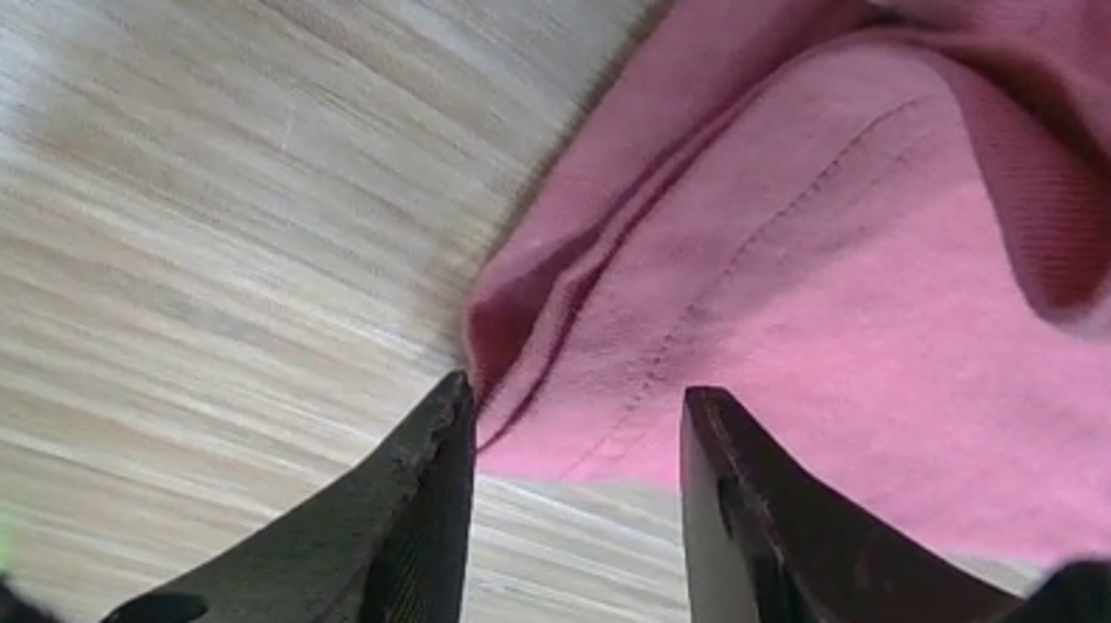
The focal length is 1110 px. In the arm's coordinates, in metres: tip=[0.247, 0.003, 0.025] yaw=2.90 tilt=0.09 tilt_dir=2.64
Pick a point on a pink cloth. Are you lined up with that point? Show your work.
Pink cloth: at (1053, 159)
Spot straight below the gripper: (579, 351)
Error right in the picture ≈ 0.040 m
Error up in the picture ≈ 0.059 m
Picture right, in the arm's axes = (cos(yaw), sin(yaw)) = (cos(2.90), sin(2.90)) = (-0.971, 0.239)
Picture up, in the arm's axes = (-sin(yaw), cos(yaw)) = (-0.239, -0.971)
Move = error right × picture right + error up × picture up = 0.040 × (-0.971, 0.239) + 0.059 × (-0.239, -0.971) = (-0.053, -0.048) m
Target = tip + move = (0.247, 0.003) + (-0.053, -0.048) = (0.194, -0.045) m
Distance to move = √((-0.053)² + (-0.048)²) = 0.072 m
Lined up (within 0.02 m)? 0.072 ≥ 0.02, so no
